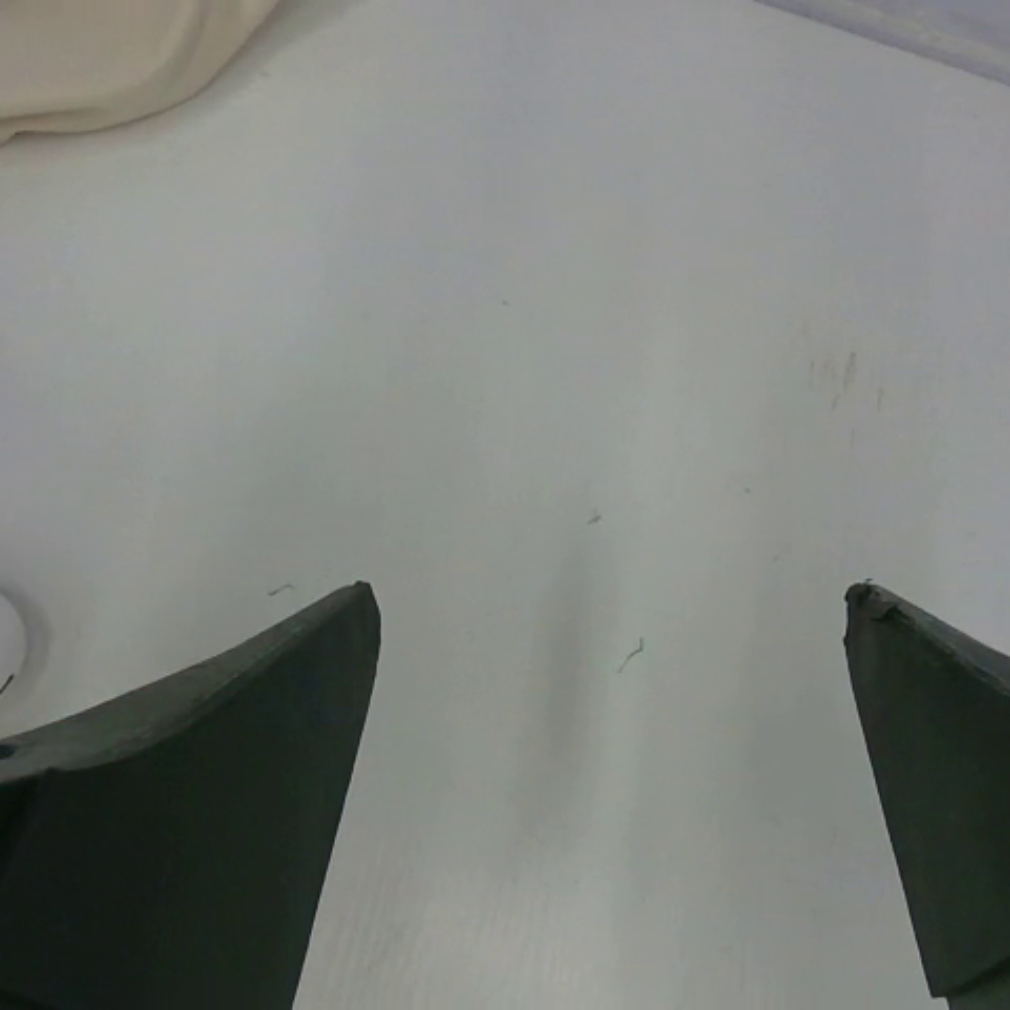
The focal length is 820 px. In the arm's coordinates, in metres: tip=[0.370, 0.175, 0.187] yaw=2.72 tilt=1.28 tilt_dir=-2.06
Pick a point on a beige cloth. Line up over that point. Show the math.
Beige cloth: pixel (34, 64)
Where the gripper would land: (514, 722)
Offset right in the image ~ -0.206 m
Offset up in the image ~ 0.243 m
Image right, in the arm's axes = (cos(yaw), sin(yaw)) = (cos(2.72), sin(2.72)) = (-0.912, 0.409)
Image up, in the arm's axes = (-sin(yaw), cos(yaw)) = (-0.409, -0.912)
Move = offset right * image right + offset up * image up = -0.206 * (-0.912, 0.409) + 0.243 * (-0.409, -0.912) = (0.088, -0.306) m
Target = tip + move = (0.370, 0.175) + (0.088, -0.306) = (0.458, -0.131) m
Distance to move = sqrt(0.088**2 + (-0.306)**2) = 0.318 m
Lined up before the move (within 0.02 m)? 0.318 >= 0.02, so no
